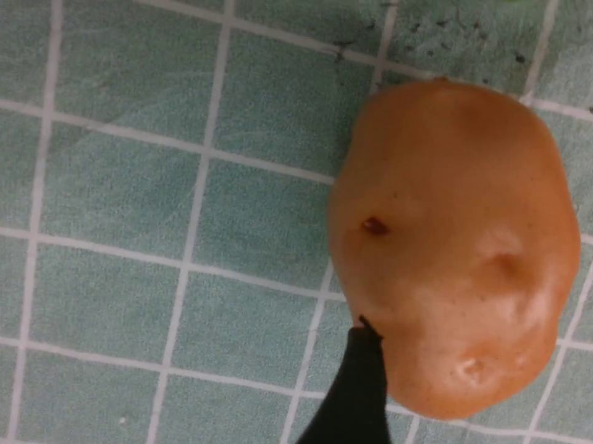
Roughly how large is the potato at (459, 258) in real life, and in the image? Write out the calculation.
Real size ≈ 8.8 cm
Edges: (414, 82), (496, 403)
Size in the image = √((496 - 414)² + (403 - 82)²) = 331 px
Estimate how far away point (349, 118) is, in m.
0.179
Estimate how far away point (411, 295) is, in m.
0.131
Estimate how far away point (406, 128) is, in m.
0.141
